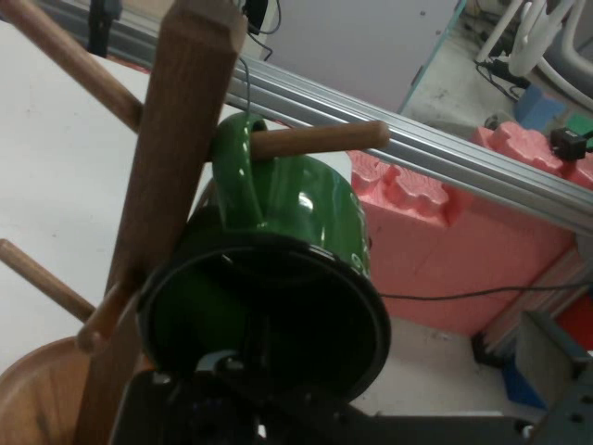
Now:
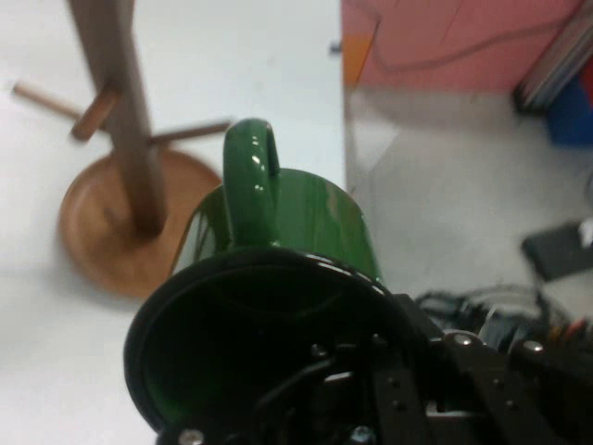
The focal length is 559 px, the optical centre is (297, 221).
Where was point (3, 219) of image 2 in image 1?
out of view
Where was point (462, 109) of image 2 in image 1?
[424, 345]
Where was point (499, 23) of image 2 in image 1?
[470, 270]
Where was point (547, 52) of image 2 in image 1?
[510, 306]
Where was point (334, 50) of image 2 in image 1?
hidden
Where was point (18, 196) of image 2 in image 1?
out of view
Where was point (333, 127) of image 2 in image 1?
hidden
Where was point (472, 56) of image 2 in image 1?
[439, 294]
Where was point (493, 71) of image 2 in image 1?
[457, 314]
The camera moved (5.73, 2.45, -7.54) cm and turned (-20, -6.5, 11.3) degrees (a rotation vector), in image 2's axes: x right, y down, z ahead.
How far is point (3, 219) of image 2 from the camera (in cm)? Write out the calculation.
In image 1: out of view, so can't triangulate
Depth ≈ 49.2 cm
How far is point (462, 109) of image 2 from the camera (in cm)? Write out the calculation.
In image 1: (424, 345)
Lens distortion: small
Corrected for the turn = (424, 345) rotated by (20, 6.5, -11.3) degrees = (495, 115)
Disparity in x = 495 - 462 = 33 px
Pixels from centre = 495 - 297 = 198 px
Depth = (focal length * move right - pixels from centre * move ahead) / disparity = (559 * 5.73 - 198 * (-7.54)) / 33 = (3203.07 - (-1492.92)) / 33 = 4695.99 / 33 = 142.3 cm
